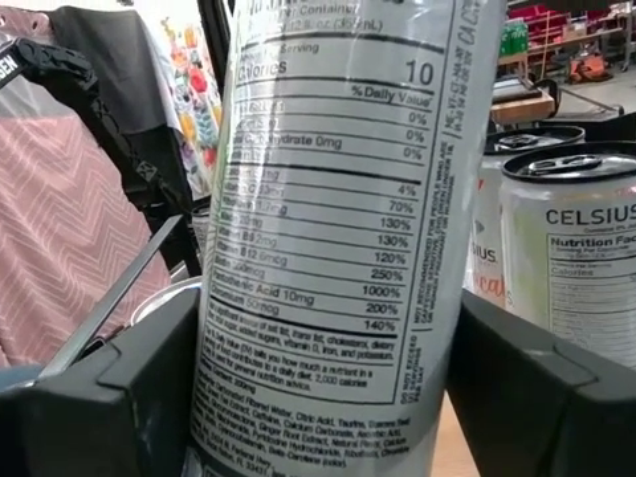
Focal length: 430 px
Guess how far point (x=157, y=126) is from the lens.
A) 112 cm
B) 62 cm
A) 112 cm
Depth-wise, which is further back, point (x=584, y=195) or point (x=284, y=237)?
A) point (x=284, y=237)
B) point (x=584, y=195)
B) point (x=584, y=195)
Give me the depth of point (x=478, y=437).
A) 9 cm
B) 2 cm
C) 1 cm
D) 4 cm
A) 9 cm
What is the depth value of point (x=229, y=293)?
A) 11 cm
B) 5 cm
C) 7 cm
C) 7 cm
How far is point (x=427, y=456) from where the picture was taken?
A) 17 cm
B) 8 cm
C) 12 cm
D) 6 cm
B) 8 cm
From where this photo was taken, how far away is point (x=227, y=392)?
A) 2 cm
B) 3 cm
C) 7 cm
D) 1 cm
C) 7 cm
